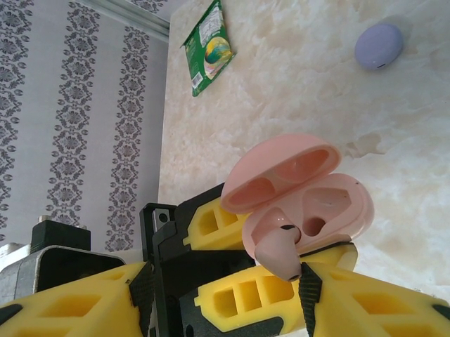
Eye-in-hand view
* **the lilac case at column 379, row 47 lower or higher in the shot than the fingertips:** Higher.
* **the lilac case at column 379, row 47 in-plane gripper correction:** Right by 171 millimeters; up by 65 millimeters.
